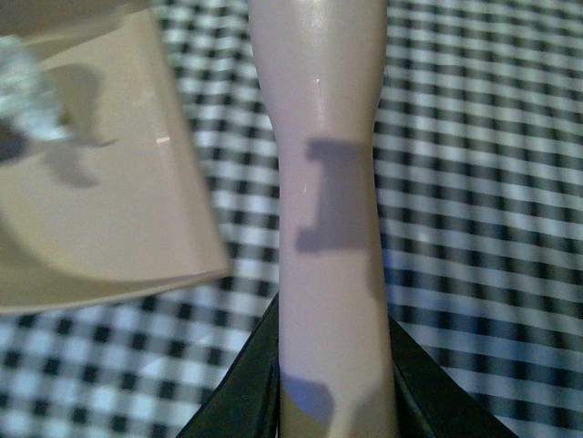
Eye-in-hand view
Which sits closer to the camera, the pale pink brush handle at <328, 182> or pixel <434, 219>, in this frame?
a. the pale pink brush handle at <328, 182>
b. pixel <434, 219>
a
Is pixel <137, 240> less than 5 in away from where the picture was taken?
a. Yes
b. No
b
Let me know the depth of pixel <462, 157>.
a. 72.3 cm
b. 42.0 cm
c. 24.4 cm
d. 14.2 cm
c
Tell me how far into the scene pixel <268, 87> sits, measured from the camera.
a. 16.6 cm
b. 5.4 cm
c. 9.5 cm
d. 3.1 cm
c
